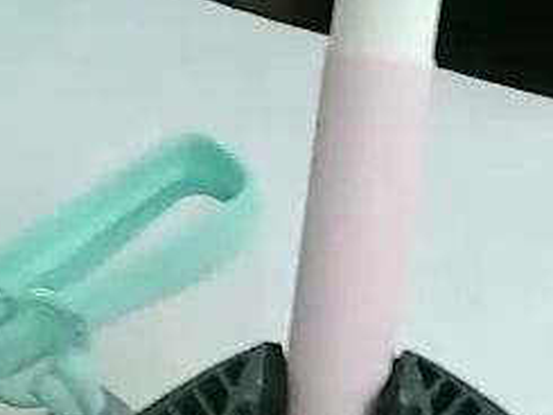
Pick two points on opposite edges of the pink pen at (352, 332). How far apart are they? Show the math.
Physical size ≈ 1.4 cm
Edge pixels: (292, 325), (393, 337)
Size in the image = sqrt((393 - 292)^2 + (337 - 325)^2) = 102 px
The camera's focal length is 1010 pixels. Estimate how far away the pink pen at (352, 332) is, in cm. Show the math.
Distance from the camera = focal length * physical size / size in the image = 1010 * 1.4 / 102 = 13.9 cm
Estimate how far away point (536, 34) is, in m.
0.812
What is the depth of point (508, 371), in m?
0.432
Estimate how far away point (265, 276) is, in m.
0.459
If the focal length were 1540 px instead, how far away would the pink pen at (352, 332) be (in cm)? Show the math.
Distance from the camera = focal length * physical size / size in the image = 1540 * 1.4 / 102 = 21.1 cm
